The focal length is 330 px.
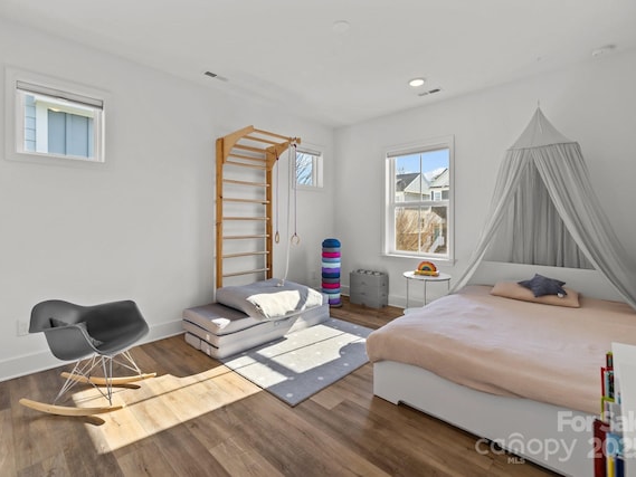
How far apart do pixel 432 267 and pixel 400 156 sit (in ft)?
5.60

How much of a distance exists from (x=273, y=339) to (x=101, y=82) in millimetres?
2838

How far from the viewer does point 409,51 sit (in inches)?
113

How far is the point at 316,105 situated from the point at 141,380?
11.6ft

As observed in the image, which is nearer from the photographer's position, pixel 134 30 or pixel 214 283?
pixel 134 30

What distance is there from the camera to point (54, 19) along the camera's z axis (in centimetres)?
243

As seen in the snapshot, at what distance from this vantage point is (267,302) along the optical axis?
10.4ft

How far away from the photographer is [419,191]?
4.41 m

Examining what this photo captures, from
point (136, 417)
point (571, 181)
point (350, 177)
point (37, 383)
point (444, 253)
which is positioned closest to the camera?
point (136, 417)

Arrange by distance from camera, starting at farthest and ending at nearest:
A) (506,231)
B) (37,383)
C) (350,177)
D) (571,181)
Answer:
(350,177) > (506,231) > (571,181) > (37,383)

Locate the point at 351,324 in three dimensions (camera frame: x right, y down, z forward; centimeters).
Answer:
(39, 100, 379)

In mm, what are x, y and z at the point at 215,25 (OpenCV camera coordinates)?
(-793, -1642, 2503)

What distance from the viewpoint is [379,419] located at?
2.01 meters

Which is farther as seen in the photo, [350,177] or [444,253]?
[350,177]

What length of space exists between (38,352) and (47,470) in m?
1.40

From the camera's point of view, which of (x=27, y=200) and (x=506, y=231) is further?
(x=506, y=231)

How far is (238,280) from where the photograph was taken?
3.97m

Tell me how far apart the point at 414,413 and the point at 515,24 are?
2912 millimetres

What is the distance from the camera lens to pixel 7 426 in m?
1.89

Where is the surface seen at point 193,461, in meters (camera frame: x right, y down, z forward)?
(-0.63, 1.13, 1.65)

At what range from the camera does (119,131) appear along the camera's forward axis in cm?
298

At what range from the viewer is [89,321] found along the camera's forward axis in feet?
7.88

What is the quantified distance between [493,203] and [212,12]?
2968 mm
